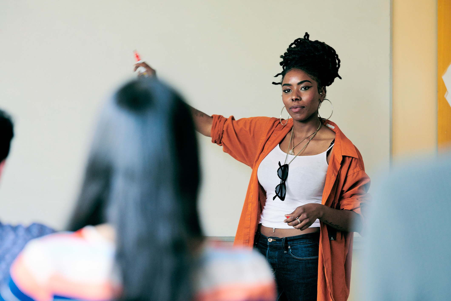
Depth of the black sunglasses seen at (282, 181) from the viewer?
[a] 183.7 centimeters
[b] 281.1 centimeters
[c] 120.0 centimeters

a

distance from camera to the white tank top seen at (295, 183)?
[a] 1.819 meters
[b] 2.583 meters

a

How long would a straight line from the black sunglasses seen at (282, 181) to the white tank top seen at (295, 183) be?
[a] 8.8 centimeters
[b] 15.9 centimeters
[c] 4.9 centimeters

c

